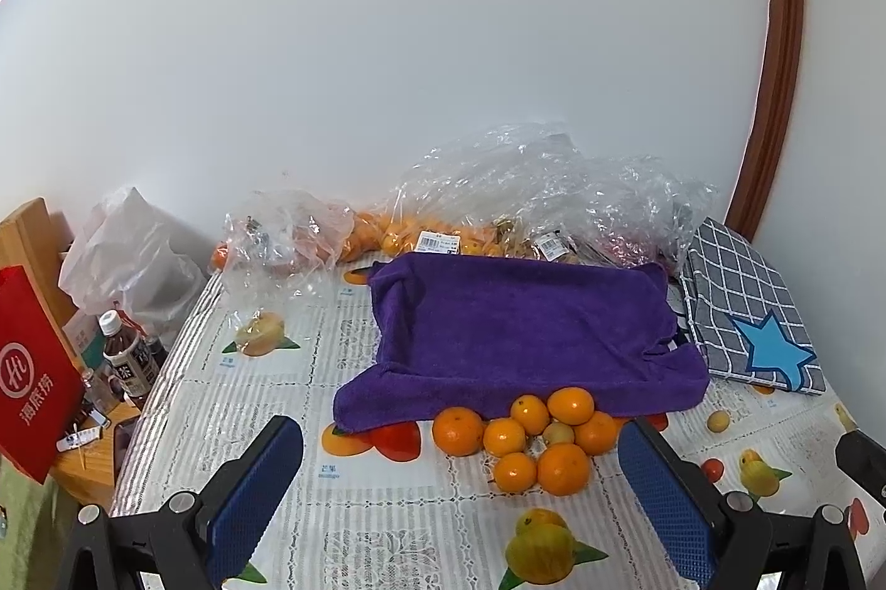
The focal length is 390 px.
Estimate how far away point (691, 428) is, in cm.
33.4
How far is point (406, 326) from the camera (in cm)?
40.2
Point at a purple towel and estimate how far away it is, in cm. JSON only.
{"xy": [473, 331], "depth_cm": 41.9}
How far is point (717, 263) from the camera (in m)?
0.51
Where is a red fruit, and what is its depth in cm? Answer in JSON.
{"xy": [399, 442], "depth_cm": 30.4}
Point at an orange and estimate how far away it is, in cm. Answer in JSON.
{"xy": [459, 428], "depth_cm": 29.2}
